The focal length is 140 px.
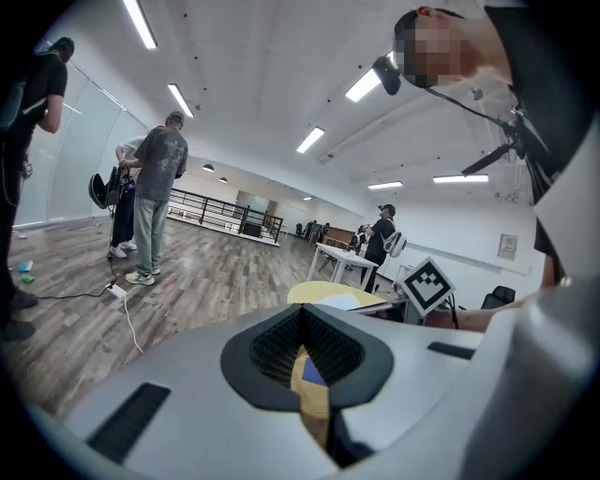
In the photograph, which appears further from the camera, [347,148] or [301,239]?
[301,239]

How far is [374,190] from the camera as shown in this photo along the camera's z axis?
5.045 m

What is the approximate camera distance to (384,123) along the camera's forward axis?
209.4 centimetres

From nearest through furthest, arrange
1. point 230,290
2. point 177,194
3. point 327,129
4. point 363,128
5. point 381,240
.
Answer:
point 230,290, point 381,240, point 363,128, point 327,129, point 177,194

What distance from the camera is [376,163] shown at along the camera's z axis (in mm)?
3513

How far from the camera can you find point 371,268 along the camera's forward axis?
1770 mm

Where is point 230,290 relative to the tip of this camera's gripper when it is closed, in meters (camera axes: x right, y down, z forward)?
(-0.829, 0.570, 1.392)

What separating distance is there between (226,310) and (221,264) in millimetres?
1081

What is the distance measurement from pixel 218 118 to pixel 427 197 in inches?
262.75

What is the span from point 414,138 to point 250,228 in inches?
205.43

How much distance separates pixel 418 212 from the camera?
3.658m

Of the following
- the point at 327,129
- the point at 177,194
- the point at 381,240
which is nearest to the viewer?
the point at 381,240

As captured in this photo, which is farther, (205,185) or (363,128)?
(205,185)

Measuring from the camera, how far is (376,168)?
3715mm

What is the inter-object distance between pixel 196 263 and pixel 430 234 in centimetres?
549.9

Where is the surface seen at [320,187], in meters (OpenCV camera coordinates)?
(0.701, -1.760, 4.741)

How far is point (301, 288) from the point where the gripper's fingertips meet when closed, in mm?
494

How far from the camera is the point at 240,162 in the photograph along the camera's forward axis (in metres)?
3.745

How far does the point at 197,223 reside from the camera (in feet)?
12.484

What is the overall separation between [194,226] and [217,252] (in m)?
2.084

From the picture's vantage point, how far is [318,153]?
13.384ft

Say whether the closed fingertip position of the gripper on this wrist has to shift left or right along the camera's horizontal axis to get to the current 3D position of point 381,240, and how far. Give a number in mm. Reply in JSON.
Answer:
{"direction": "right", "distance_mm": 1225}

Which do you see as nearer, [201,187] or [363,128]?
[363,128]

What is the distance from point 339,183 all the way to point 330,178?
424 millimetres

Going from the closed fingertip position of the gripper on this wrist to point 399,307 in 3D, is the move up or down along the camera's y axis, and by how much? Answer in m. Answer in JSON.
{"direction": "down", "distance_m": 0.056}

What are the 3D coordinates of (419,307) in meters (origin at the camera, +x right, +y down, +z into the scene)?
(0.167, 0.098, 0.150)

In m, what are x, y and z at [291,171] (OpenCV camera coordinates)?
(-0.290, -2.144, 4.304)
